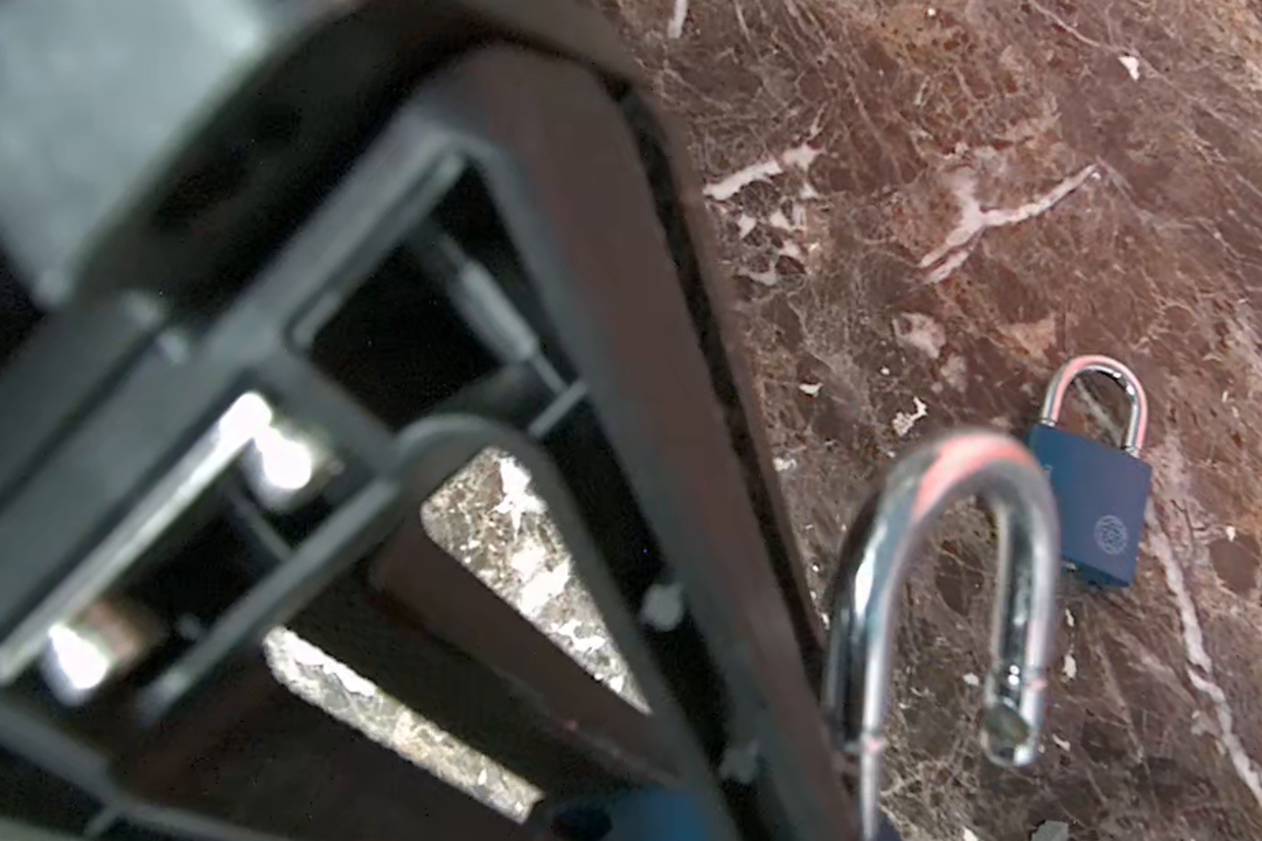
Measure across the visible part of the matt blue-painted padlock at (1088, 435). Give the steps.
True size ≈ 6.9 cm
Opposite edges: (1084, 356), (1098, 582)
Size in pixels = √((1098 - 1084)² + (582 - 356)²) = 226 px
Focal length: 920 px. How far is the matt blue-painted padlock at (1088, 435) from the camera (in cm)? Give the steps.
Distance = focal length × true size / size in pixels = 920 × 6.9 / 226 = 28.1 cm
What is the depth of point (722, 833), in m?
0.072
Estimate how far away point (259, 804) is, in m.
0.070
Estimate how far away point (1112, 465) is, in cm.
26.5
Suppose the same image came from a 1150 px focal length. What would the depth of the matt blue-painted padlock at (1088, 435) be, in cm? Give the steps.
Distance = focal length × true size / size in pixels = 1150 × 6.9 / 226 = 35.1 cm
